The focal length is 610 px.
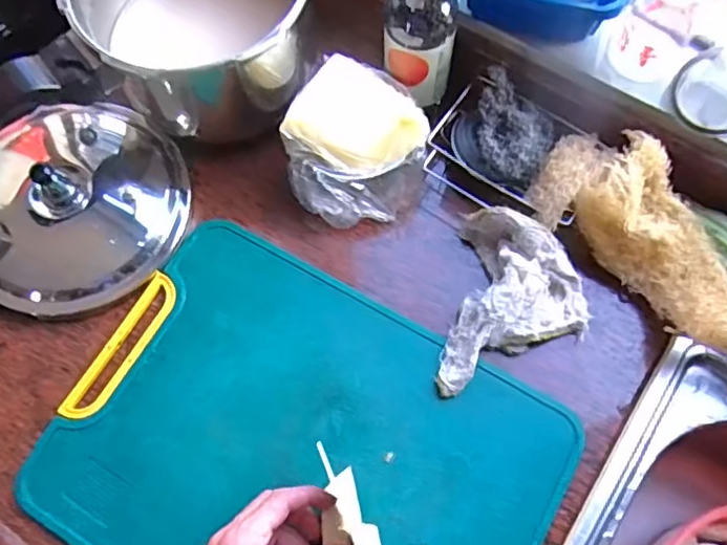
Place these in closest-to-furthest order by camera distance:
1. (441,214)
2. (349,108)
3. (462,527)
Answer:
(462,527) → (349,108) → (441,214)

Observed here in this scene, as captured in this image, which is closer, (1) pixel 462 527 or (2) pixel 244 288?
(1) pixel 462 527

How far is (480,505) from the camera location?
19.62 inches

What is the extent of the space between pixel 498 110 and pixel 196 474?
1.355 feet

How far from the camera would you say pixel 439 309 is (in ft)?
1.822

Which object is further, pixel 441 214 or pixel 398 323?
pixel 441 214

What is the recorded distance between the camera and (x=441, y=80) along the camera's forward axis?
0.579m

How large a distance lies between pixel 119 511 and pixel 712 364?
531mm

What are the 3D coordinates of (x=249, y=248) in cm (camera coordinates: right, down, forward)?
(-10.7, -2.2, 57.1)

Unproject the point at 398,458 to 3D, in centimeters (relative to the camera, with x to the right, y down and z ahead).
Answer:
(2.9, 15.5, 51.1)

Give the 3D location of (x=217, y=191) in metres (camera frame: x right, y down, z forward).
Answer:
(-0.145, -0.081, 0.606)

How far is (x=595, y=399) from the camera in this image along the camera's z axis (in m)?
0.526

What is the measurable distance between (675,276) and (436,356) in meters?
0.216

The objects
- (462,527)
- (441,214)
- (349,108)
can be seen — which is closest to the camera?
(462,527)

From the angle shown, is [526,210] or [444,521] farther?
[526,210]

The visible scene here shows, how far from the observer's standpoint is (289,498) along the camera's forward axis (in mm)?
441

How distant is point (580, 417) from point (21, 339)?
1.684 feet

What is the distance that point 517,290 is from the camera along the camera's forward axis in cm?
51.9

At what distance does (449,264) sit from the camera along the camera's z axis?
1.877 feet

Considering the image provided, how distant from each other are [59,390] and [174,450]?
0.401ft

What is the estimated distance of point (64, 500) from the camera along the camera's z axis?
0.502 meters

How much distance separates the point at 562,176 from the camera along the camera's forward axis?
53.9 cm

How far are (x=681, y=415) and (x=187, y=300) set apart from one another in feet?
1.508
